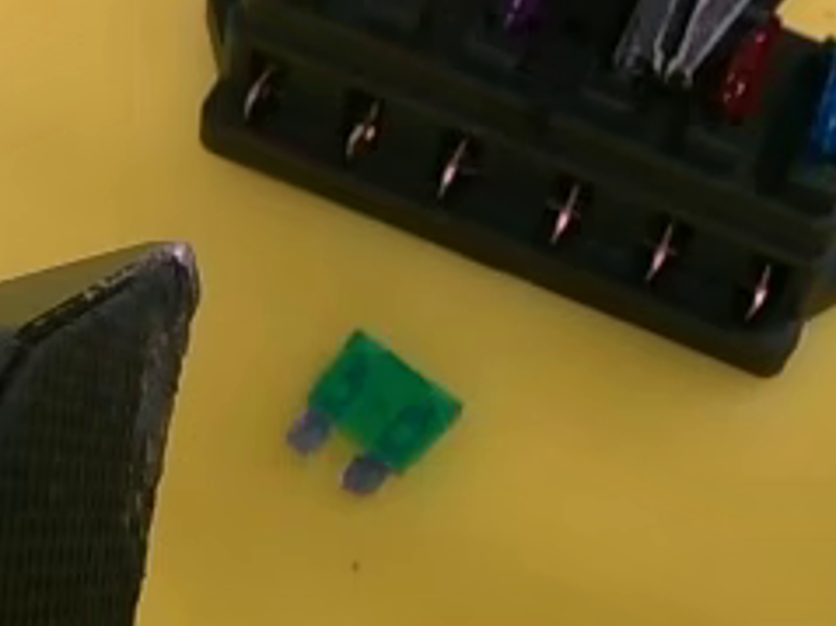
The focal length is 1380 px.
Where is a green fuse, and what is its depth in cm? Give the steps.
Position in the image: (379, 407)
Edges: (319, 378), (418, 456)
Apparent size = √((418 − 319)² + (456 − 378)²) = 126 px
Real size ≈ 1.7 cm
Depth = focal length × real size / apparent size = 1380 × 1.7 / 126 = 18.6 cm
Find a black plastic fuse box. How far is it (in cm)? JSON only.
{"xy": [543, 103], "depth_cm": 18.6}
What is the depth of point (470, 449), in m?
0.187
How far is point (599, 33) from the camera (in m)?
0.194
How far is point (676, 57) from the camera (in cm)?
18.3
